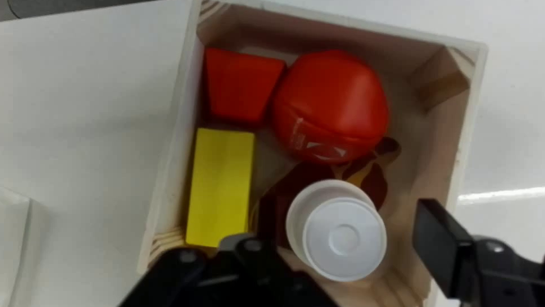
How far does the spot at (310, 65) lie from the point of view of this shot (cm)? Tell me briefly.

It's roughly 20 cm from the lens.

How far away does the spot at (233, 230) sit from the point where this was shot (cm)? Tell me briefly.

Looks like 21 cm.

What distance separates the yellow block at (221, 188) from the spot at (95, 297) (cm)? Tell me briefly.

Looks like 11 cm.

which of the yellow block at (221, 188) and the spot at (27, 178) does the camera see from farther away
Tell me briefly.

The farther one is the spot at (27, 178).

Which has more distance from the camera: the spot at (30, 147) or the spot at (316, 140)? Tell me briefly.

That's the spot at (30, 147).

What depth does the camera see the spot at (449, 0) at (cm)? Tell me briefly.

25 cm or so.

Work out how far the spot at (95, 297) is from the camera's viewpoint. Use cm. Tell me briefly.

I'd estimate 24 cm.

